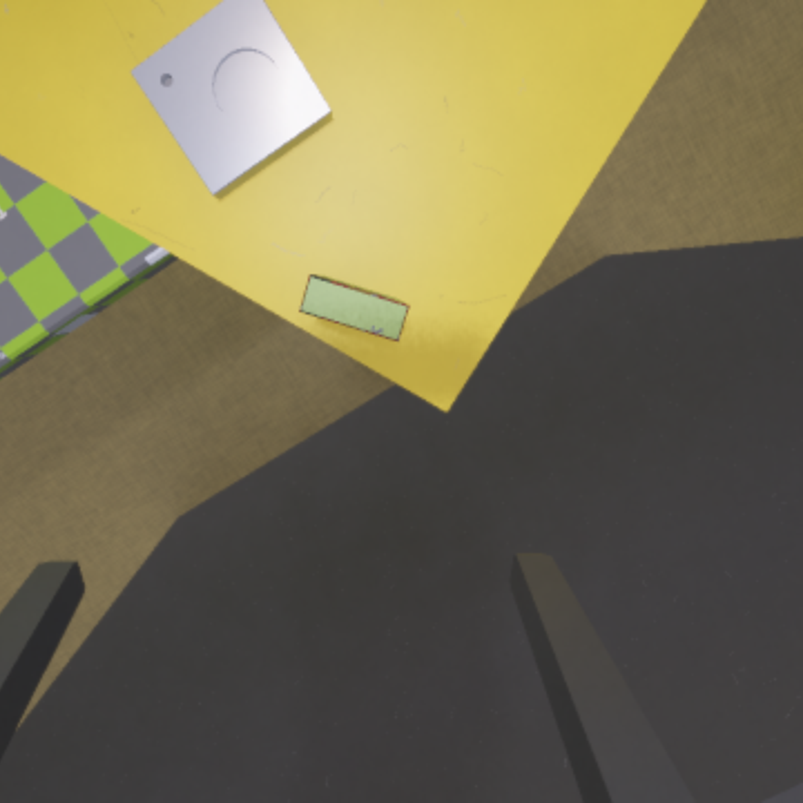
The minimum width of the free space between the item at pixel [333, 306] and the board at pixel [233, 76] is 2.1in.
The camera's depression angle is 77°.
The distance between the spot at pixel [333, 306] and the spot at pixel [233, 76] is 4.8in.
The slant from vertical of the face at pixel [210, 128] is 90°.
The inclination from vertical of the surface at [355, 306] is 90°.
